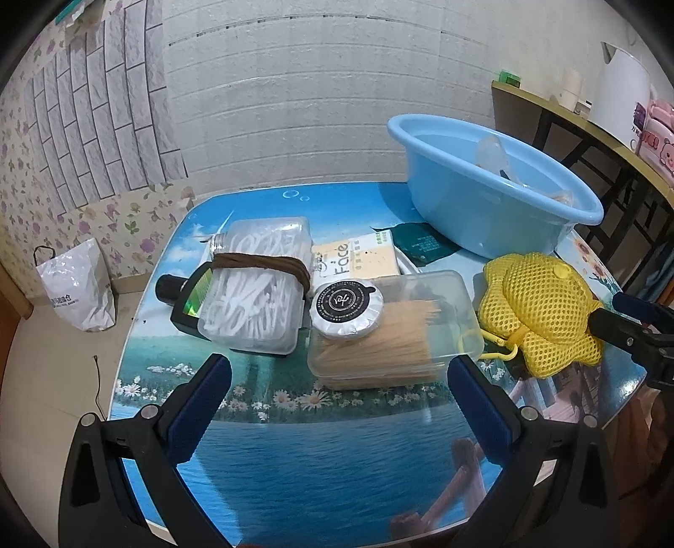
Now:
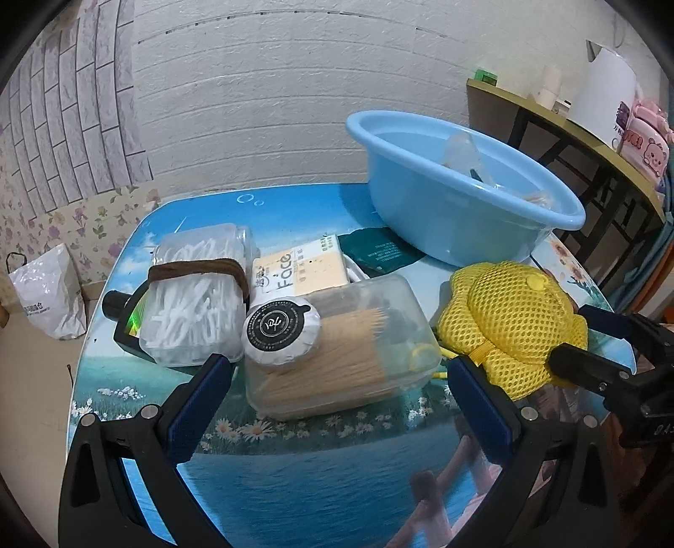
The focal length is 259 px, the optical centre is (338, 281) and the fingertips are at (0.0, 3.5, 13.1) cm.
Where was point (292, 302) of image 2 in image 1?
[359, 283]
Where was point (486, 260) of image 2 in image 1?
[515, 252]
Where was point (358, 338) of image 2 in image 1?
[413, 323]
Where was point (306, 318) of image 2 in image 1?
[371, 298]
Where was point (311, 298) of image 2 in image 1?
[376, 282]
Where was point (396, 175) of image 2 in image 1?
[436, 174]
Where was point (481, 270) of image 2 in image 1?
[511, 261]
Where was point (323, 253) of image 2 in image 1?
[378, 245]
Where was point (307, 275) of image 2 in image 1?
[362, 264]
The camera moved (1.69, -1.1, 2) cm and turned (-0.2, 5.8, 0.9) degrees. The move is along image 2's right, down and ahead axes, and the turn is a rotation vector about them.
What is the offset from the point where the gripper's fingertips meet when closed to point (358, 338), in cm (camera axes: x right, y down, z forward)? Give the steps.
Same point in image 1: (413, 323)
Lens distortion: small
Without the rotation = (413, 323) rotated by (0.2, -5.8, -0.9) degrees = (386, 320)
Parallax in x = 386 − 358 = 28 px
Pixels from centre = 386 − 338 = 48 px
Depth = (focal length × move right − pixels from centre × move ahead) ÷ parallax = (259 × 1.69 − 48 × 2) ÷ 28 = (437.71 − 96) ÷ 28 = 341.71 ÷ 28 = 12.2 cm
Right of the camera = (x − centre x) × depth ÷ focal length = (358 − 338) × 12.2 ÷ 259 = 0.9 cm
Down from the camera = (y − centre y) × depth ÷ focal length = (338 − 281) × 12.2 ÷ 259 = 2.7 cm
From the fingertips = (right, down, depth) − fingertips = (0.9, 2.7, 12.2) − (0.0, 3.5, 13.1) = (0.9, -0.8, -0.9) cm
If I closed now, would that point be between the fingertips? yes
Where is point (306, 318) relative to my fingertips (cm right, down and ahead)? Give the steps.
Same point in image 1: (371, 298)
Lens distortion: small
Without the rotation = (371, 298) rotated by (0.2, -5.8, -0.9) degrees = (345, 297)
Parallax in x = 345 − 306 = 39 px
Pixels from centre = 345 − 338 = 7 px
Depth = (focal length × move right − pixels from centre × move ahead) ÷ parallax = (259 × 1.69 − 7 × 2) ÷ 39 = (437.71 − 14) ÷ 39 = 423.71 ÷ 39 = 10.9 cm
Right of the camera = (x − centre x) × depth ÷ focal length = (306 − 338) × 10.9 ÷ 259 = -1.3 cm
Down from the camera = (y − centre y) × depth ÷ focal length = (318 − 281) × 10.9 ÷ 259 = 1.6 cm
From the fingertips = (right, down, depth) − fingertips = (-1.3, 1.6, 10.9) − (0.0, 3.5, 13.1) = (-1.3, -1.9, -2.2) cm
If I closed now, would that point be between the fingertips? no
